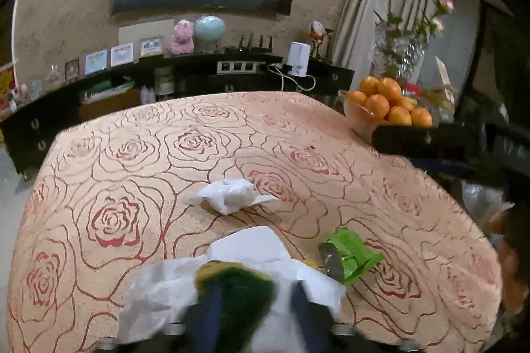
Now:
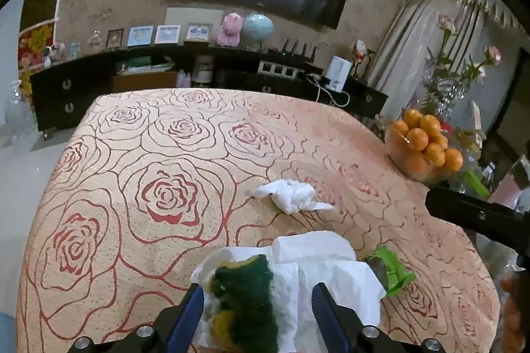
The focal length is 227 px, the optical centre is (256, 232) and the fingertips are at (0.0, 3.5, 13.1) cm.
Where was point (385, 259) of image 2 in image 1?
[338, 244]
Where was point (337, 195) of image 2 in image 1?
[287, 182]
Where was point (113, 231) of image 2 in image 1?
[70, 262]
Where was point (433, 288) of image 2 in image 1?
[413, 264]
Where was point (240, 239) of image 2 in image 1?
[177, 250]
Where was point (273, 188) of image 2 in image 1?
[205, 192]
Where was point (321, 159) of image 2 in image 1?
[271, 149]
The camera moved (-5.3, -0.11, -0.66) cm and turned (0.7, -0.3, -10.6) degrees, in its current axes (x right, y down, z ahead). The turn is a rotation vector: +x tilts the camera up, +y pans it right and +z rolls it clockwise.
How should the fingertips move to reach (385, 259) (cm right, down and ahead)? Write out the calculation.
In image 1: (338, 244)
Lens distortion: too large to triangulate
Depth by eye ≈ 18.2 cm
Right of the camera ≈ 11.7 cm
Down from the camera ≈ 2.4 cm
From the fingertips = (right, down, depth) - fingertips = (11.7, 2.4, 18.2) - (0.0, 3.5, 13.1) = (11.7, -1.1, 5.1) cm
Between the fingers? no
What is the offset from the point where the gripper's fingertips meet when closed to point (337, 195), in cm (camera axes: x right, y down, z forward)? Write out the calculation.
In image 1: (287, 182)
Lens distortion: too large to triangulate
Depth by eye ≈ 26.5 cm
Right of the camera ≈ 10.1 cm
Down from the camera ≈ -4.6 cm
From the fingertips = (right, down, depth) - fingertips = (10.1, -4.6, 26.5) - (0.0, 3.5, 13.1) = (10.1, -8.1, 13.4) cm
Between the fingers? no
